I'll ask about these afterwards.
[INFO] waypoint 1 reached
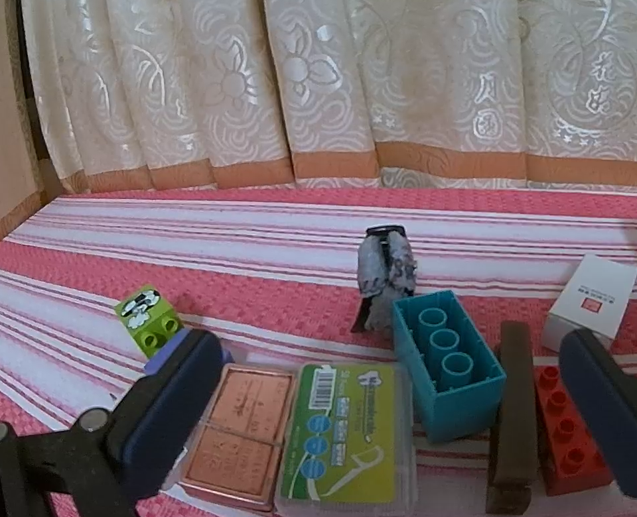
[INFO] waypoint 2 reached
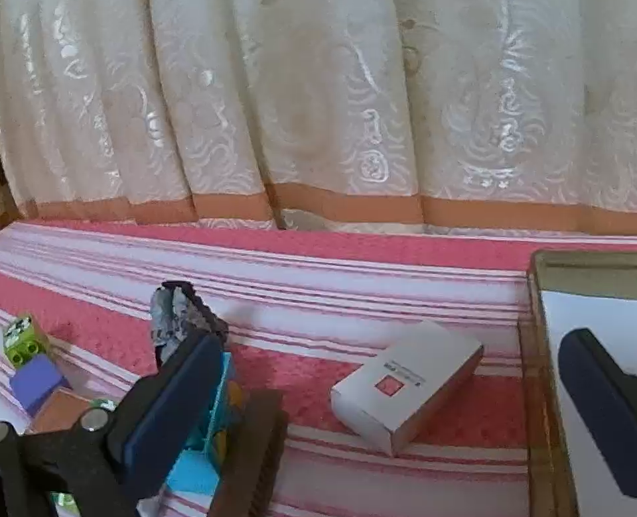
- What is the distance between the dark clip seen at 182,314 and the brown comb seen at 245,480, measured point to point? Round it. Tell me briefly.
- About 9 cm.
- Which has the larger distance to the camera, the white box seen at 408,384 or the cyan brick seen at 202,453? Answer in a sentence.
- It would be the white box.
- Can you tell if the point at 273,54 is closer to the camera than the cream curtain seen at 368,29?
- no
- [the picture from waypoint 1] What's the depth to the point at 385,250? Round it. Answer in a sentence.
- It's 21 cm away.
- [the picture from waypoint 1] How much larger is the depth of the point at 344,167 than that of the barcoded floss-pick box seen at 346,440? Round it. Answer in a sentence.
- That's about 26 cm.
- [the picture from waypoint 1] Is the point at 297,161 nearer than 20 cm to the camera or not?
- no
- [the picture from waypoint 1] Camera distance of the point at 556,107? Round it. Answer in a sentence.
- It's roughly 33 cm from the lens.
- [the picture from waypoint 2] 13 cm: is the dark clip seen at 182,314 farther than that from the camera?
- yes
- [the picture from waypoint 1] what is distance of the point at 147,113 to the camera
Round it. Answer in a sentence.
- It's about 43 cm away.
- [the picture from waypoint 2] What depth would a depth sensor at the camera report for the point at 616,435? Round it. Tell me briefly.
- Close to 6 cm.
